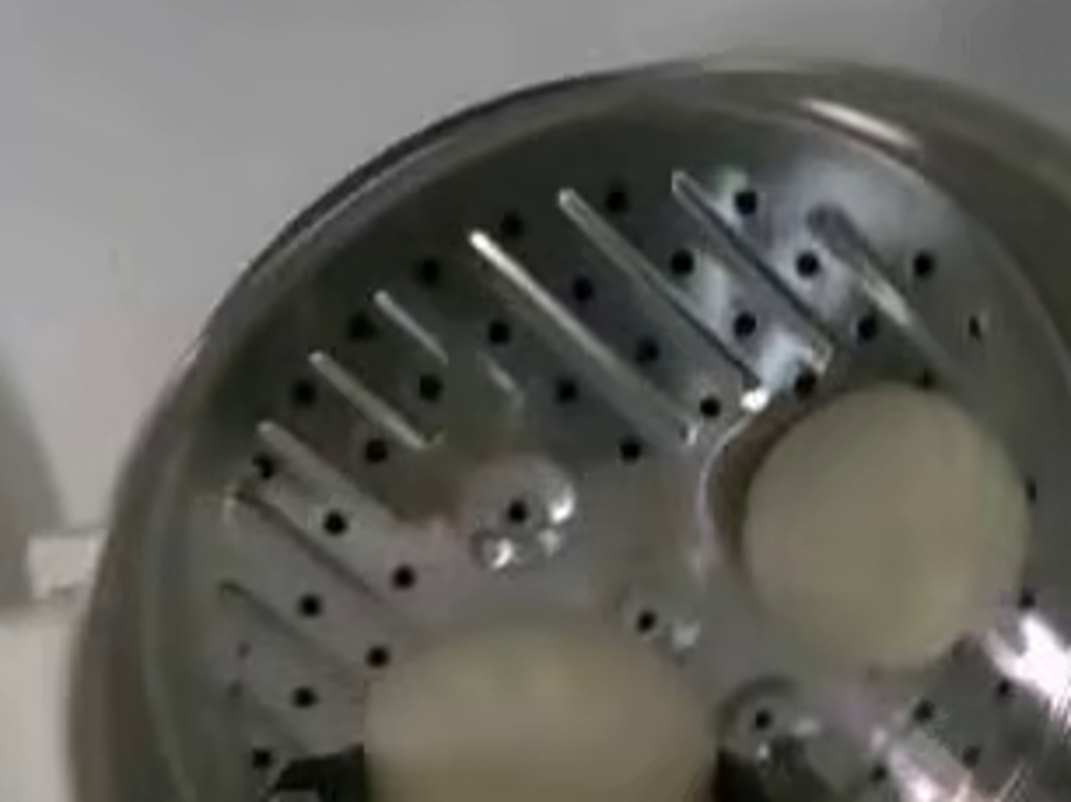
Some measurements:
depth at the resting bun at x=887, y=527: 29.2 centimetres.
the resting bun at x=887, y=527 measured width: 7.3 centimetres.
